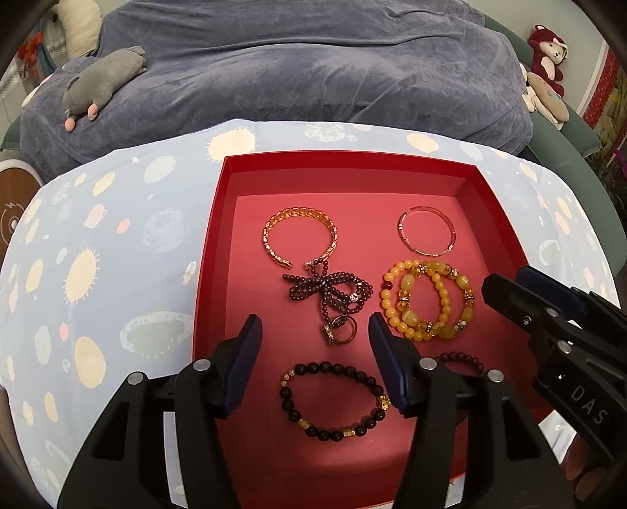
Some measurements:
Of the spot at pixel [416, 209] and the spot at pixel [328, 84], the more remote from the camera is the spot at pixel [328, 84].
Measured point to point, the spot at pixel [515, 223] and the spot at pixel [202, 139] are 422 mm apart.
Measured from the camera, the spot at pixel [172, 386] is 67 mm away.
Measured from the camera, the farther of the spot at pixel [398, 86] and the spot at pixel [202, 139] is the spot at pixel [398, 86].
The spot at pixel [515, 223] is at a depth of 228 mm.
